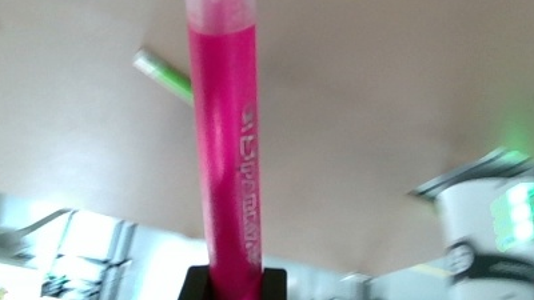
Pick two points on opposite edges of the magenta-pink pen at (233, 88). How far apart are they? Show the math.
True span: about 1.4 cm
Endpoints: (194, 92), (256, 87)
Apparent span = sqrt((256 - 194)^2 + (92 - 87)^2) = 62 px
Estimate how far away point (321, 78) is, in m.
0.586
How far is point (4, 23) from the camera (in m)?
0.579
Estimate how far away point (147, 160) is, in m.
0.855
